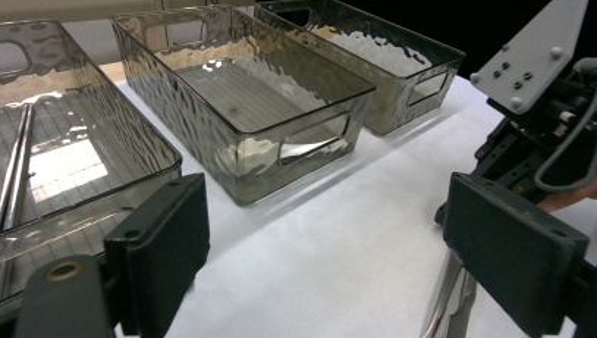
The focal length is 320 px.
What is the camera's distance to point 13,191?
0.243 metres

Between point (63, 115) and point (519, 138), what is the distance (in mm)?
418

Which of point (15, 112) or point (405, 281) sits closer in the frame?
point (405, 281)

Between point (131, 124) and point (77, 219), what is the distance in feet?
0.347

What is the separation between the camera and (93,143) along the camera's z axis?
29.8 cm

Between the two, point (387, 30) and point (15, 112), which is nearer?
point (15, 112)

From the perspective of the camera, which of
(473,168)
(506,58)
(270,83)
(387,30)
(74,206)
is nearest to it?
(74,206)

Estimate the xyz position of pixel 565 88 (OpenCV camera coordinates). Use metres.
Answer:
(0.165, -0.049, 0.192)

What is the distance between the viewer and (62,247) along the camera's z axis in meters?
0.217

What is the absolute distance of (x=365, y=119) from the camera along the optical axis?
1.242ft

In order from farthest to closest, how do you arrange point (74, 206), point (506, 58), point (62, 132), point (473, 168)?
point (473, 168) > point (62, 132) > point (506, 58) > point (74, 206)

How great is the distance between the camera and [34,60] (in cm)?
32.1

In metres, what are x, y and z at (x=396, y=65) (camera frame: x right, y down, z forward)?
(0.148, -0.155, 0.475)

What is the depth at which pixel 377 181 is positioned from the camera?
1.032 feet

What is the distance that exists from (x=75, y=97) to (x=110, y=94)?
0.127m

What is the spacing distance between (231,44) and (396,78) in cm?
25.2

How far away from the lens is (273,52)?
395 mm

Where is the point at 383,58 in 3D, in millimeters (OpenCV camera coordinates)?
(131, -171, 488)

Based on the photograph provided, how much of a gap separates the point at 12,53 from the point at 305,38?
30.2 cm

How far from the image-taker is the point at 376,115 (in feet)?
1.195

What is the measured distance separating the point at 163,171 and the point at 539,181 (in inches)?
9.40

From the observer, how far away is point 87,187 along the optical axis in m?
0.259

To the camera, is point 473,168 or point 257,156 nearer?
point 257,156
